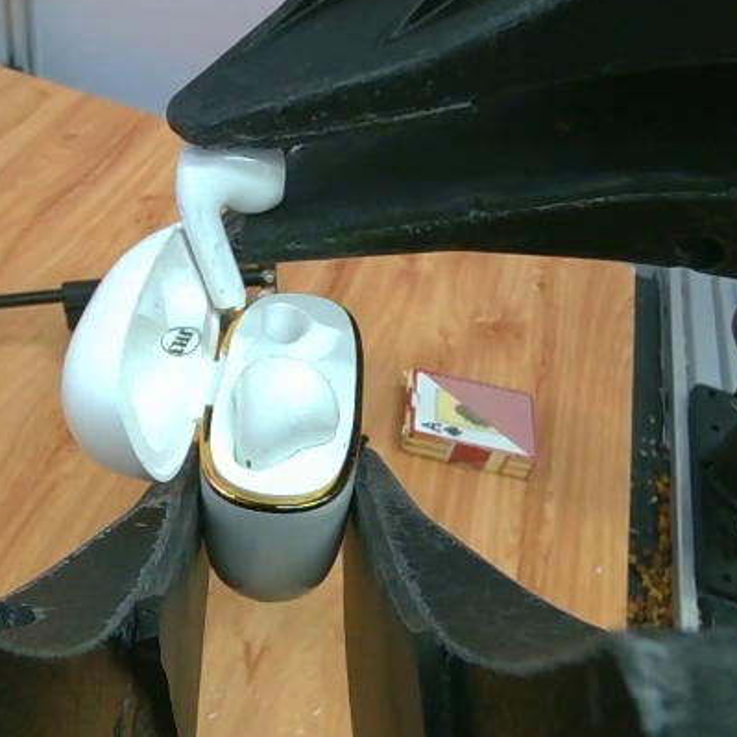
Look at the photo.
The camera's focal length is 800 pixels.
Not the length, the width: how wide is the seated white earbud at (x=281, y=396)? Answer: 1.5 centimeters or so.
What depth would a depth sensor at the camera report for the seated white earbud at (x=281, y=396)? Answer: 11.1 centimeters.
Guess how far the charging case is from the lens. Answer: About 11.8 centimeters from the camera.
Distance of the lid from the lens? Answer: Maybe 11.1 centimeters.
